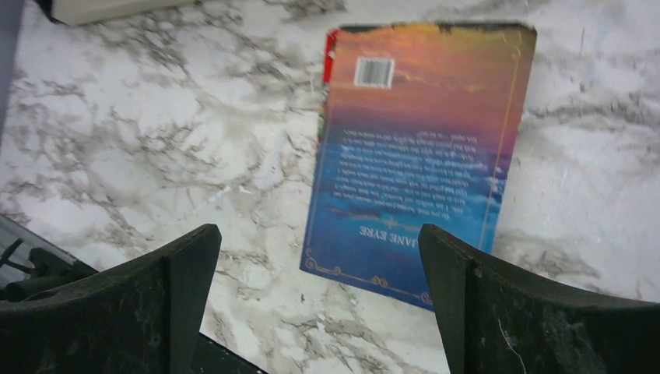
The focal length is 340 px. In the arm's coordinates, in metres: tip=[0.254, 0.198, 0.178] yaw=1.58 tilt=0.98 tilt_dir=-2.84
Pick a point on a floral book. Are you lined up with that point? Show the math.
Floral book: pixel (423, 111)
Spot straight below the gripper: (384, 219)
Error right in the image ~ 0.032 m
Error up in the image ~ 0.081 m
Image right, in the arm's axes = (cos(yaw), sin(yaw)) = (cos(1.58), sin(1.58)) = (-0.009, 1.000)
Image up, in the arm's axes = (-sin(yaw), cos(yaw)) = (-1.000, -0.009)
Move = error right * image right + error up * image up = 0.032 * (-0.009, 1.000) + 0.081 * (-1.000, -0.009) = (-0.081, 0.031) m
New position = tip + move = (0.254, 0.198) + (-0.081, 0.031) = (0.173, 0.229) m
Distance to move = sqrt((-0.081)**2 + 0.031**2) = 0.087 m
Lined up (within 0.02 m)? 0.087 >= 0.02, so no
